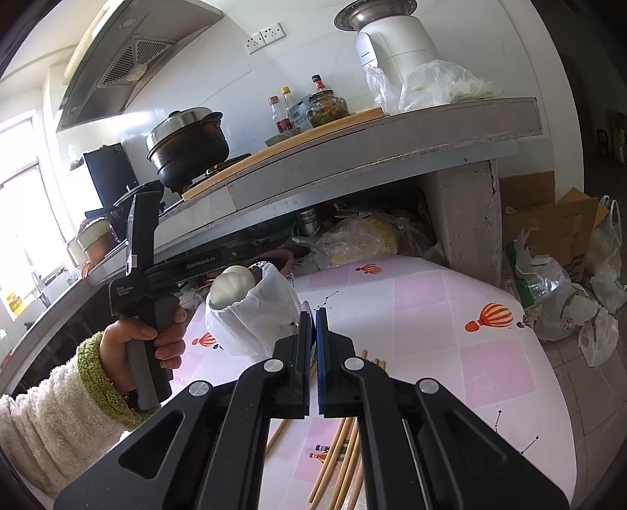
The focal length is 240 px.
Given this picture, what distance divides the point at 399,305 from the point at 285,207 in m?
0.288

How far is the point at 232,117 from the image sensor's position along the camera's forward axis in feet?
2.890

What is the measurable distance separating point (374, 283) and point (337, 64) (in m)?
0.805

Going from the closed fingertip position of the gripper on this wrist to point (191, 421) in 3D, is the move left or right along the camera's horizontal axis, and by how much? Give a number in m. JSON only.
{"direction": "left", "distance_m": 0.034}

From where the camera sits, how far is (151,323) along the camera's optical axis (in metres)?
0.179

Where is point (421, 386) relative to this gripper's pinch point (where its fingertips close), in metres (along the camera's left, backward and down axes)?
(-0.035, 0.064, 0.005)

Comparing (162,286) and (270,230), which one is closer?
(162,286)

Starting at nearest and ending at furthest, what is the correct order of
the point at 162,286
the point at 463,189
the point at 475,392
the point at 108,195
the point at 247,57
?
the point at 162,286 < the point at 475,392 < the point at 463,189 < the point at 247,57 < the point at 108,195

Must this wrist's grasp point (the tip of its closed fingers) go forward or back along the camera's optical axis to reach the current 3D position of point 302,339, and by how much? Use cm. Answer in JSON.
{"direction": "back", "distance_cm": 3.5}

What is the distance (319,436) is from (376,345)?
0.539 feet

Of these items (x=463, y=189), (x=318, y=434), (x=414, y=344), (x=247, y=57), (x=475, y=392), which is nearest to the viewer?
(x=475, y=392)

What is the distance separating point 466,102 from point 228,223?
1.718 feet

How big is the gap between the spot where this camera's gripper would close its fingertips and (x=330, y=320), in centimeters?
32.5

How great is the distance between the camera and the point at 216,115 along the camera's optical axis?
60.9cm

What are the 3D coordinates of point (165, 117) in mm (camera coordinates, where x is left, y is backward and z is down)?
(764, -930, -742)

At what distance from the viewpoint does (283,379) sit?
0.074 m

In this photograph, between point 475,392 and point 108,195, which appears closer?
point 475,392

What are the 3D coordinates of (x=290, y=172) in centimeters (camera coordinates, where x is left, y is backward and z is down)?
(3.4, -38.9, -14.6)

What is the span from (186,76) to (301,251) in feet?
3.394

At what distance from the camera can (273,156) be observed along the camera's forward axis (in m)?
0.381

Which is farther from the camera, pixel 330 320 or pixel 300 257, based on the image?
pixel 300 257

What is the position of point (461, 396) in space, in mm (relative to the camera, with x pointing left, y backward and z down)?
(-183, -215, 166)

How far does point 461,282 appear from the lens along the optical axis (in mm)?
384

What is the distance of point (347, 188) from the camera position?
0.425 metres

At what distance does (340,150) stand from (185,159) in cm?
52.5

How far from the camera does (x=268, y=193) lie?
1.370ft

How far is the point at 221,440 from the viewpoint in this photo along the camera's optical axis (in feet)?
0.148
